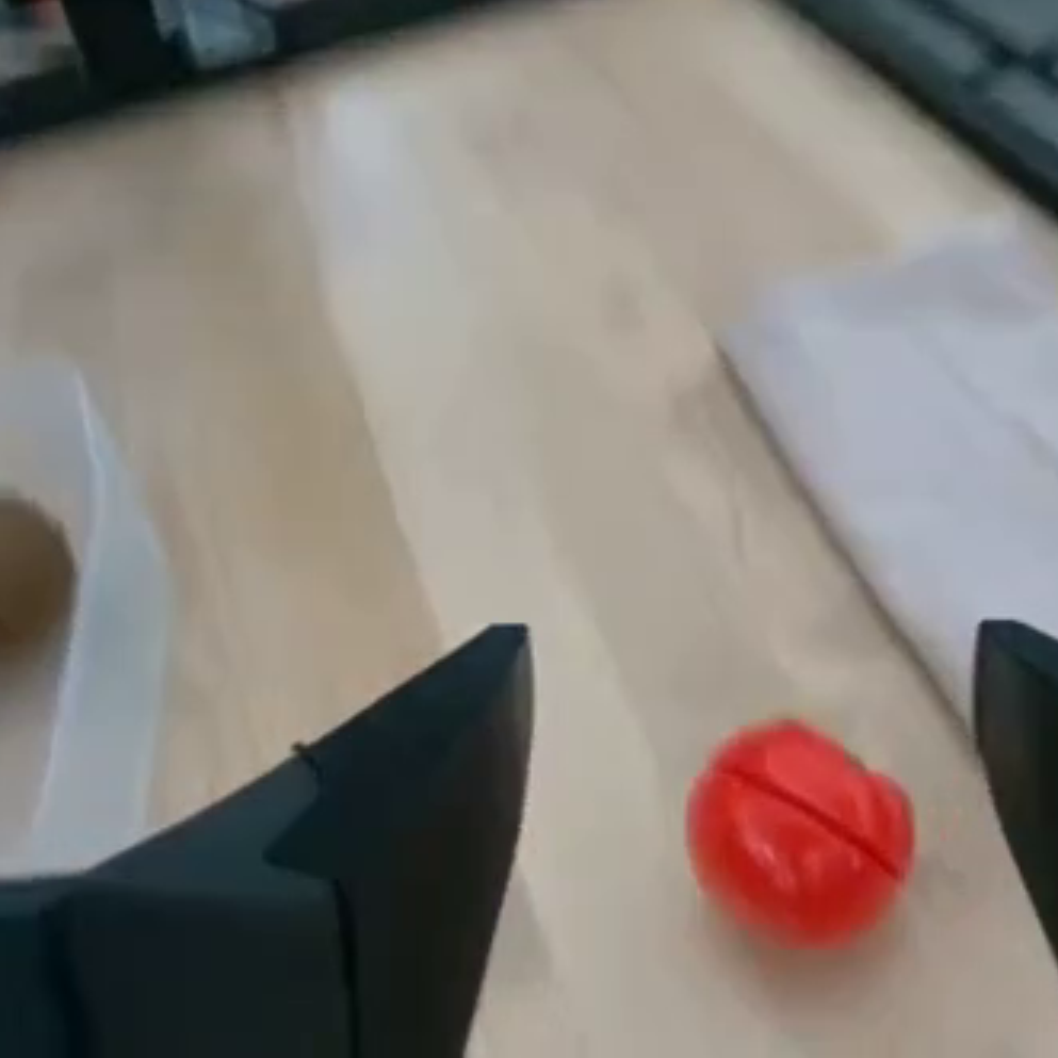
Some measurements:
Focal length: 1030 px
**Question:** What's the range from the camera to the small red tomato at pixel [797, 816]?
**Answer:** Roughly 23.2 cm

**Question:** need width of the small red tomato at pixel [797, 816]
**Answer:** Roughly 5.1 cm

